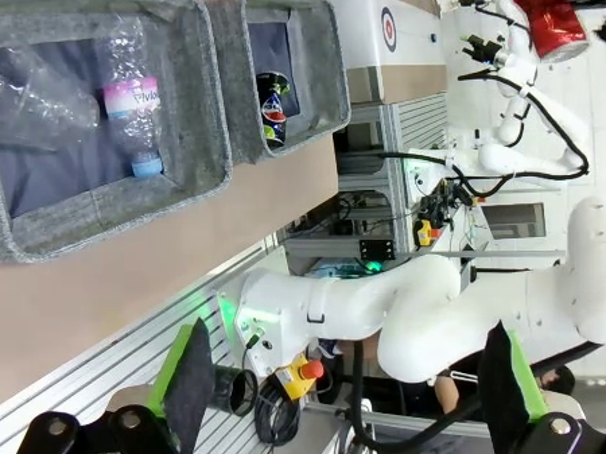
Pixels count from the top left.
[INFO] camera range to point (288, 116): 80.8cm
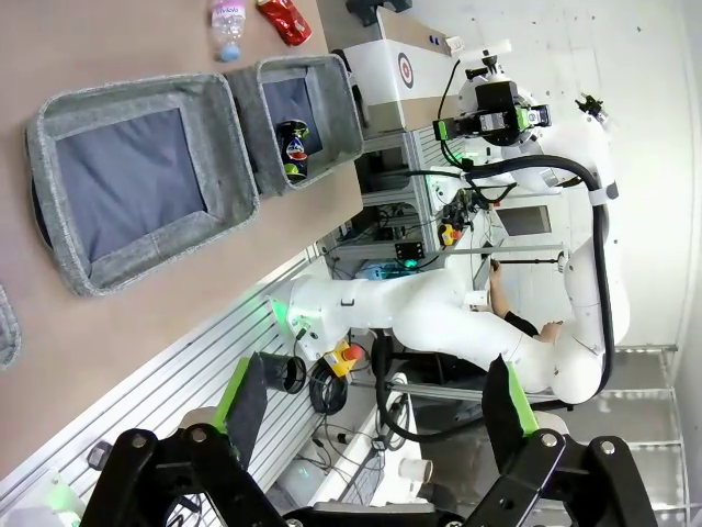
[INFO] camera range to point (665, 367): 280.7cm
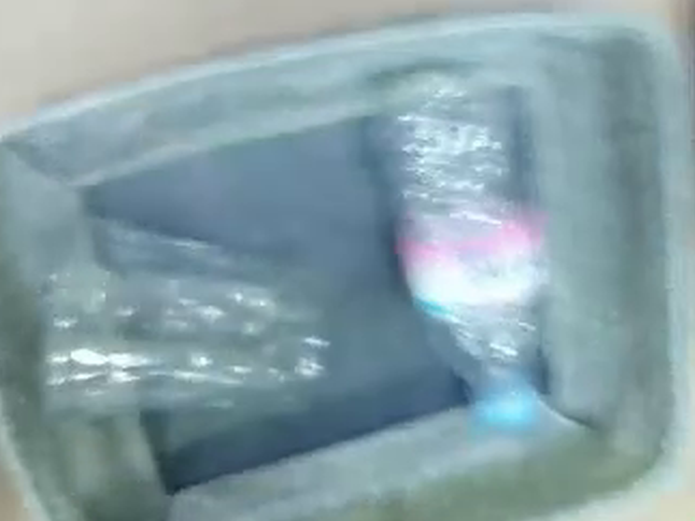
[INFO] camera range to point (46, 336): 33.6cm
